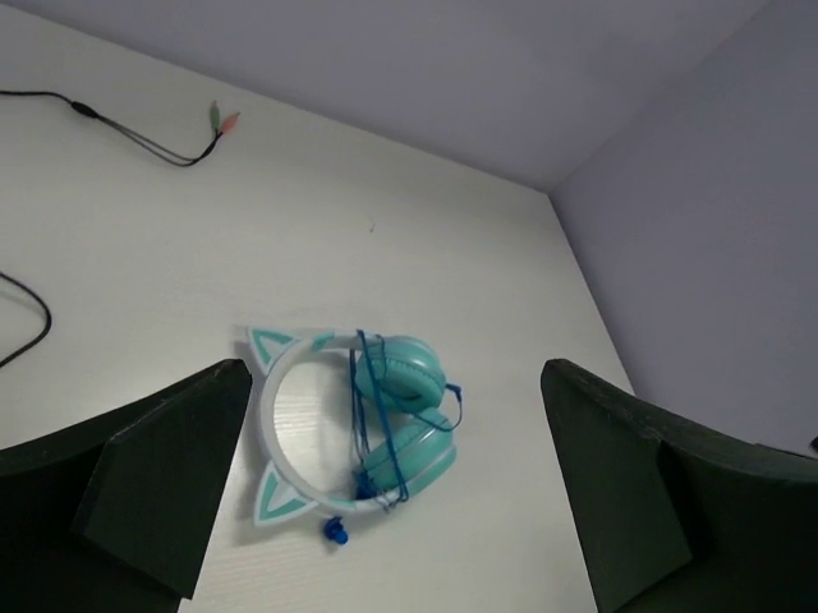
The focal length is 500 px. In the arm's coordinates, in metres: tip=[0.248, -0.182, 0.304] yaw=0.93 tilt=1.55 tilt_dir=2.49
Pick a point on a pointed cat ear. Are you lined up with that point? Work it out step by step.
Pointed cat ear: at (279, 503)
Where the gripper would land if it went straight down: (171, 554)
Offset right in the image: about 0.065 m
Offset up in the image: about 0.040 m
Image right, in the arm's axes = (cos(yaw), sin(yaw)) = (cos(0.93), sin(0.93)) = (0.598, 0.802)
Image up, in the arm's axes = (-sin(yaw), cos(yaw)) = (-0.802, 0.598)
Move = offset right * image right + offset up * image up = 0.065 * (0.598, 0.802) + 0.040 * (-0.802, 0.598) = (0.007, 0.076) m
New position = tip + move = (0.248, -0.182) + (0.007, 0.076) = (0.255, -0.106) m
Distance to move = sqrt(0.007^2 + 0.076^2) = 0.076 m
Lined up (within 0.02 m)? 0.076 >= 0.02, so no
